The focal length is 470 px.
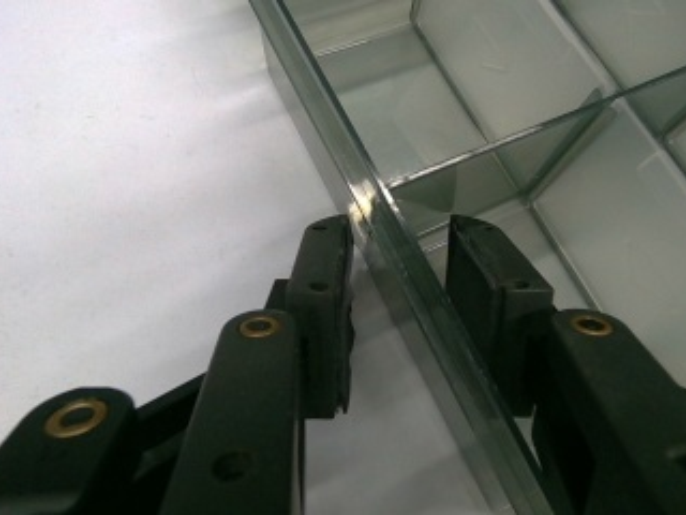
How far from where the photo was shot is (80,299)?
0.356 feet

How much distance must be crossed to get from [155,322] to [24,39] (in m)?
0.090

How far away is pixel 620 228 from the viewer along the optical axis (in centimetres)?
9.6

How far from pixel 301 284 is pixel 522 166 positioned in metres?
0.049

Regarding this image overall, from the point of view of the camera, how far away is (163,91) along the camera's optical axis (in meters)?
0.128

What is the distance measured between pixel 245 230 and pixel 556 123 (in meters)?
0.073

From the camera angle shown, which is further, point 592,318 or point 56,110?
point 56,110

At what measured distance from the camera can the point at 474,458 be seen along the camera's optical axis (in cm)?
9.6

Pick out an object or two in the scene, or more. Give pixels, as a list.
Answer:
- clear side wall (307, 101)

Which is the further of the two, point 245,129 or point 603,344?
point 245,129

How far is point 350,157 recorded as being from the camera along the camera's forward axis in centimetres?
7.4

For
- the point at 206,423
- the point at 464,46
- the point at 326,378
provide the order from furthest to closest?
the point at 464,46 > the point at 326,378 > the point at 206,423

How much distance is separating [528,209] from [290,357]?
0.276ft

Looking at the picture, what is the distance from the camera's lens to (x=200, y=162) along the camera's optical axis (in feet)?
0.398

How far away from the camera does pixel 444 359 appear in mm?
70

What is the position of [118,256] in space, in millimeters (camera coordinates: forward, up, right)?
(112, 0, -52)

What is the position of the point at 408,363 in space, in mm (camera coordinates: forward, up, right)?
(106, -24, 15)

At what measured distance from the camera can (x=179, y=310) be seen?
109 mm
